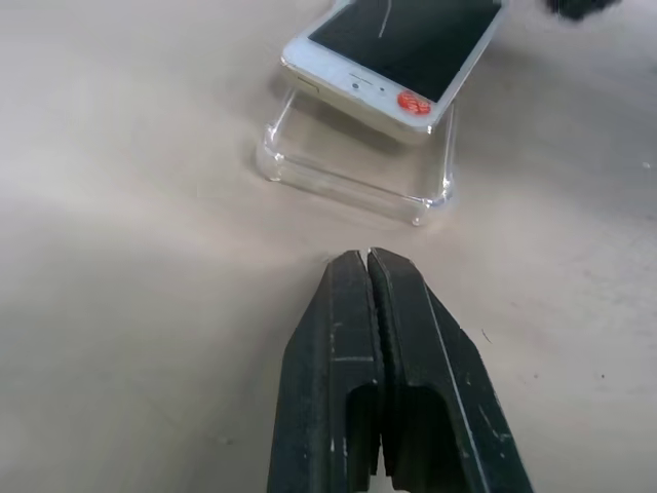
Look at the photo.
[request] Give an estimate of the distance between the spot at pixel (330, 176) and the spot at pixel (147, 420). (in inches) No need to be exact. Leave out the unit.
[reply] 3
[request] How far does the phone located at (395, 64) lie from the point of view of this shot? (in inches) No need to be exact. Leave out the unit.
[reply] 5
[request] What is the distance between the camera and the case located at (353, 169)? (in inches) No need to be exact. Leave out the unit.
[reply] 5
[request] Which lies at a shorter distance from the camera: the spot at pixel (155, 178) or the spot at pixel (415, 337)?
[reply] spot at pixel (415, 337)
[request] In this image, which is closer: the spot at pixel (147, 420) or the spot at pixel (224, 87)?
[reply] spot at pixel (147, 420)
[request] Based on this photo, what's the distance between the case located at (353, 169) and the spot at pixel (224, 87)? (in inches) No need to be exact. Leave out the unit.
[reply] 2
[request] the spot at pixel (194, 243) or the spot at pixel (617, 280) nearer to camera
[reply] spot at pixel (194, 243)
